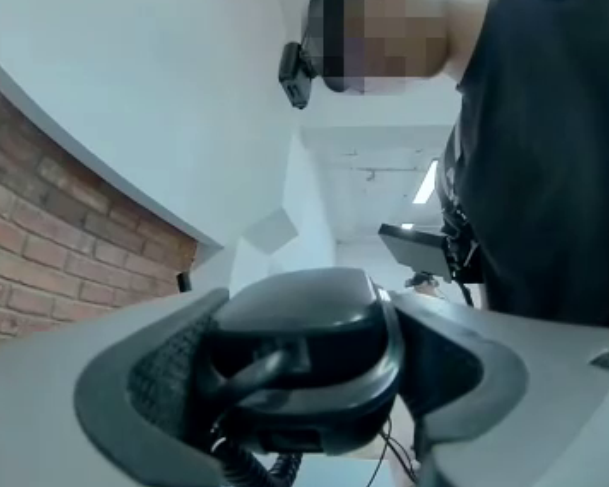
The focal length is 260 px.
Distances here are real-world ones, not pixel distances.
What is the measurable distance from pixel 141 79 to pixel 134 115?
0.095 m

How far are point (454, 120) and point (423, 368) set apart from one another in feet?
5.005

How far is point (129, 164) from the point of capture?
1.697ft

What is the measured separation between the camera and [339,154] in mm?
3030

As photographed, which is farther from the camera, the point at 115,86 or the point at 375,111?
the point at 375,111

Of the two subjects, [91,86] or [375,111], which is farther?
[375,111]

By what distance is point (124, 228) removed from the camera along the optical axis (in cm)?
68.1

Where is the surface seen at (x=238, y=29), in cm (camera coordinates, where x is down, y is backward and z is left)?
(-91.1, -84.8, 30.0)

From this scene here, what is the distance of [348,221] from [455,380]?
513.4 centimetres

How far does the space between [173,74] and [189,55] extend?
109mm

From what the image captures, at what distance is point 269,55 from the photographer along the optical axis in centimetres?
123.6

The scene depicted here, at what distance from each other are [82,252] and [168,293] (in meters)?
0.401

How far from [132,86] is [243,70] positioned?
66.6cm

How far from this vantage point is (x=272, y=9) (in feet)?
3.884

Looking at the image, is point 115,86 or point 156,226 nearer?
point 115,86

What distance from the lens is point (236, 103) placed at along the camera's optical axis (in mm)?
961

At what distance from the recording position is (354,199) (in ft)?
13.695

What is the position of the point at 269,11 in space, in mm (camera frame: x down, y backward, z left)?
(-1373, -1128, 221)

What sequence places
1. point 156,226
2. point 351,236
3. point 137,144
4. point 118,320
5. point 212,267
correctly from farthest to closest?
point 351,236 → point 212,267 → point 156,226 → point 137,144 → point 118,320

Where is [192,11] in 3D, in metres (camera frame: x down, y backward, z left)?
(-0.708, -0.557, 0.370)

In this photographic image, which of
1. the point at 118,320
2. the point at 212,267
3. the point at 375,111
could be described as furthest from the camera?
the point at 375,111

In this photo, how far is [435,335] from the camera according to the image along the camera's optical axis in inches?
3.32

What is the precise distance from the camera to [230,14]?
2.483 ft
